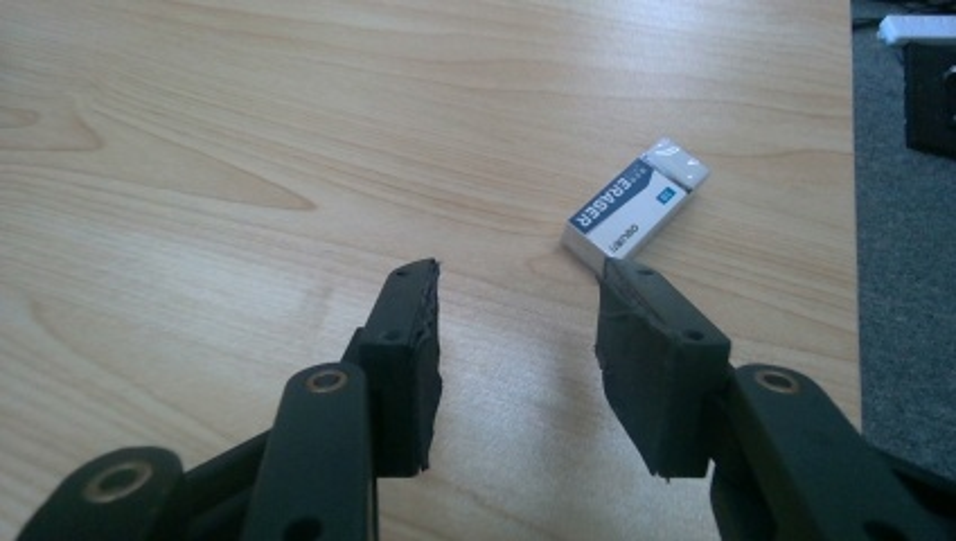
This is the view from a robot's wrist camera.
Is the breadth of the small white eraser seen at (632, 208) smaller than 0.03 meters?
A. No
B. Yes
B
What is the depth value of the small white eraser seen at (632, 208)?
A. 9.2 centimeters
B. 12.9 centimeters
B
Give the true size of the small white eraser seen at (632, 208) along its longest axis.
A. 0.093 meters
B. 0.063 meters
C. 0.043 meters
C
